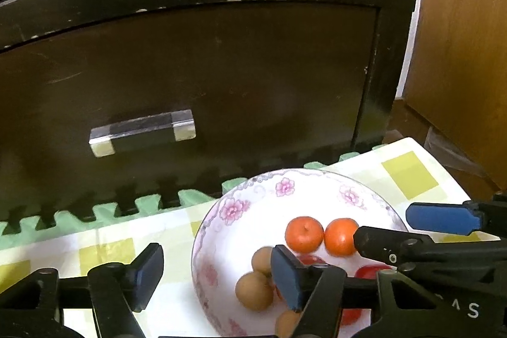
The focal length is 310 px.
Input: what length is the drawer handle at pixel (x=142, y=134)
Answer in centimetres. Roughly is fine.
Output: 9 centimetres
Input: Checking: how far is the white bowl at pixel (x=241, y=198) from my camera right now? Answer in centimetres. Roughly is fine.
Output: 28 centimetres
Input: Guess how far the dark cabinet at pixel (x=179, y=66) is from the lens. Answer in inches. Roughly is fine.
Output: 9 inches
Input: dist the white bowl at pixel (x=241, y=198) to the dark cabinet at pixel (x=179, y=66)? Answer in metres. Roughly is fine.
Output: 0.13 metres
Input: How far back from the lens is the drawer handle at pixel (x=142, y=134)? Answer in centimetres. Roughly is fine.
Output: 25 centimetres
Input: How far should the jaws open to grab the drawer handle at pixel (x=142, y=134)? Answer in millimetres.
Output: 25 millimetres
